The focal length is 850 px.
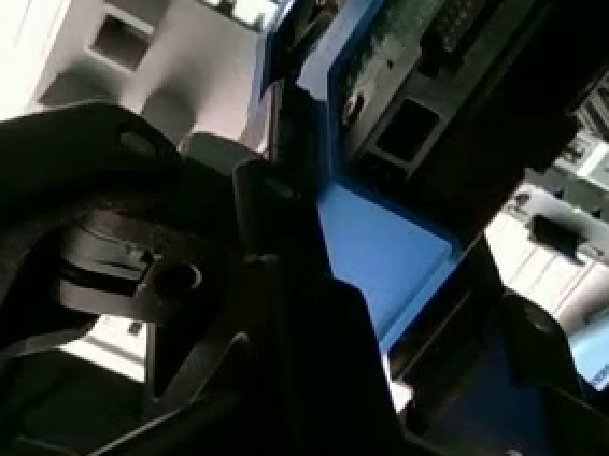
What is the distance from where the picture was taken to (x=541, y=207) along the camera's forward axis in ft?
1.243

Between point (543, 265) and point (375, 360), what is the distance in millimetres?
489

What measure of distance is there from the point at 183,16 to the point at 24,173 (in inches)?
15.55

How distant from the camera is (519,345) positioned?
0.397 ft

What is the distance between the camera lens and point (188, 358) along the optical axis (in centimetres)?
10.7

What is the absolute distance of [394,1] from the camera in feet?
0.492

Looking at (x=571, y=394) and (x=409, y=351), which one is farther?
(x=409, y=351)

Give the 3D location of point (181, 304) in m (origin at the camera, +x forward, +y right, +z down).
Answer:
(0.112, -0.016, 0.010)

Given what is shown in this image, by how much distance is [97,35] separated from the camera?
439 millimetres

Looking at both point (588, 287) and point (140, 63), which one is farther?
point (588, 287)

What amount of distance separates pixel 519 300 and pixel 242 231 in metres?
0.050

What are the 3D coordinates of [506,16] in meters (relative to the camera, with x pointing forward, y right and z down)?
(0.122, 0.029, -0.030)

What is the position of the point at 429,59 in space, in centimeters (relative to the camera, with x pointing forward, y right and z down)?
(12.9, 1.9, -2.5)

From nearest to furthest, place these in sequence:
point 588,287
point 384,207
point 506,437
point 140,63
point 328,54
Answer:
point 506,437 < point 384,207 < point 328,54 < point 140,63 < point 588,287

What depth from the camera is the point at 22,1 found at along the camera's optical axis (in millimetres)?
476

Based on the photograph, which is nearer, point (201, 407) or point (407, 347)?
point (201, 407)

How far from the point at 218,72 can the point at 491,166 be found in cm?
37.1

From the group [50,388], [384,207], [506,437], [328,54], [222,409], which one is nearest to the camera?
[222,409]

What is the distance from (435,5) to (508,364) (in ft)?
0.179

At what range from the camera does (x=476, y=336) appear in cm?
13.1

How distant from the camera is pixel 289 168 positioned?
13.0 cm

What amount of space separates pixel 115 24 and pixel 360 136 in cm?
34.3

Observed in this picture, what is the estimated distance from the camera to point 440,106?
129mm
